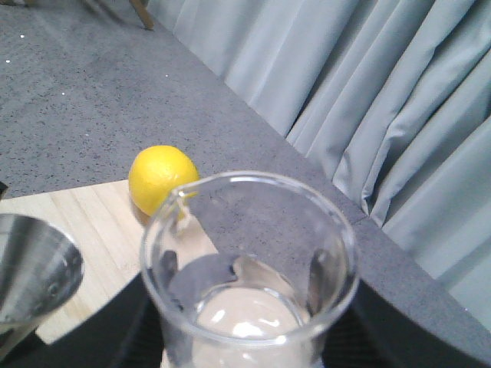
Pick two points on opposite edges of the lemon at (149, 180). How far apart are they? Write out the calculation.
Actual size ≈ 6.2 cm
Endpoints: (130, 195), (184, 154)
Size in pixels = √((184 - 130)² + (195 - 154)²) = 68 px
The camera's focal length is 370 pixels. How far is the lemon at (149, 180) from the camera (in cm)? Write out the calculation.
Distance = focal length × actual size / size in pixels = 370 × 6.2 / 68 = 33.7 cm
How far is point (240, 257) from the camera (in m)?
0.123
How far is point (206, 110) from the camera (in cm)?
64.4
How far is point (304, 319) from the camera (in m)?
0.123
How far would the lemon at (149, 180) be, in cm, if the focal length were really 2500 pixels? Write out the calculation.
Distance = focal length × actual size / size in pixels = 2500 × 6.2 / 68 = 227.9 cm
